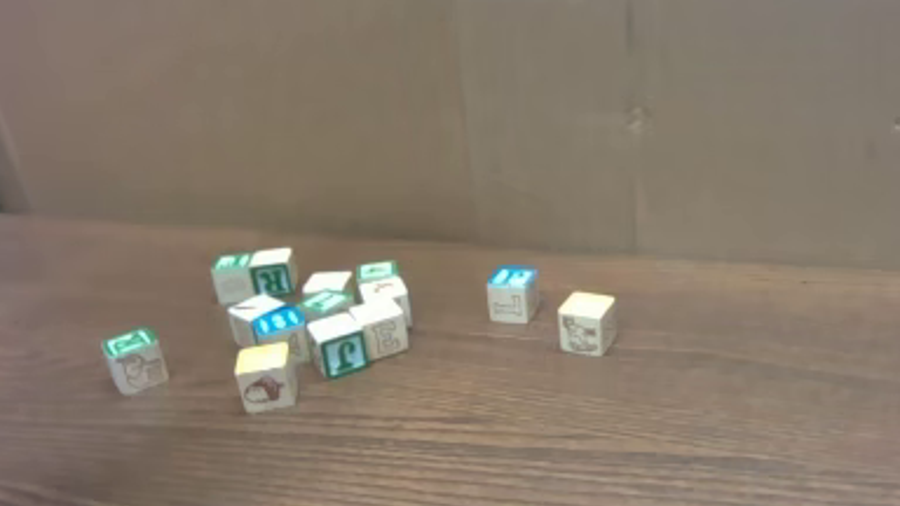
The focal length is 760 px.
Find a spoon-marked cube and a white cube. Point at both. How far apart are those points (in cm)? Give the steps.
Spoon-marked cube: at (134, 354), depth ≈ 49.3 cm
White cube: at (587, 312), depth ≈ 49.2 cm
Gap across the image ≈ 29.6 cm
Depth gap = 49.3 − 49.2 = 0.1 cm
Distance = √(gap across the image² + depth gap²) = √(29.6² + 0.1²) = 29.6 cm
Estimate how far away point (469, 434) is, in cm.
43.3
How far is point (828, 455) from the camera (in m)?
0.393
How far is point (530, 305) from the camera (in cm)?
54.5
